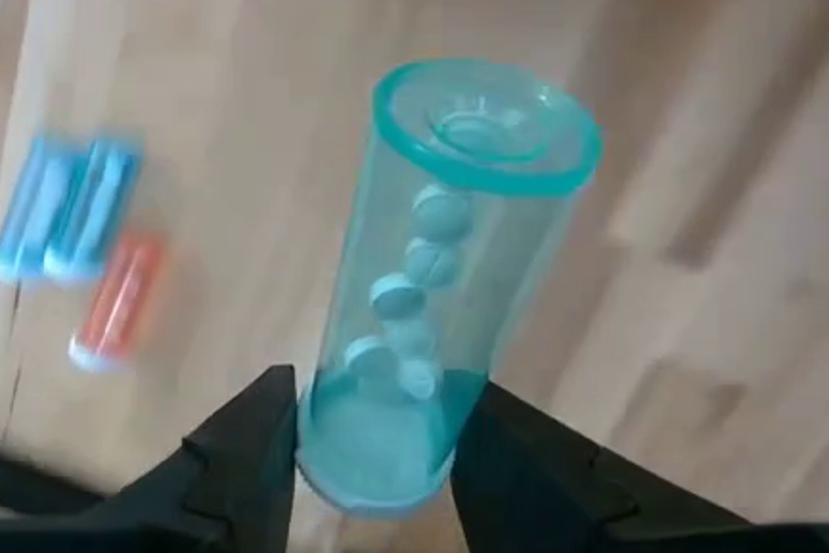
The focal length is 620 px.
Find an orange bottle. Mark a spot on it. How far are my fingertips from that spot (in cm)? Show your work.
Where the fingertips would meet: pixel (381, 398), depth ≈ 11.0 cm
Orange bottle: pixel (100, 345), depth ≈ 31.6 cm
Ahead = object depth - fingertip depth = 31.6 - 11.0 = 20.6 cm
Right of the fingertips ≈ -12.4 cm
Down from the fingertips ≈ 0.9 cm
Distance = √(ahead² + right² + down²) = √(20.6² + (-12.4)² + 0.9²) = 24.1 cm
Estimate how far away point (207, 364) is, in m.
0.31
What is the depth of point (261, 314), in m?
0.30
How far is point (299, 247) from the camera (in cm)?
28.6
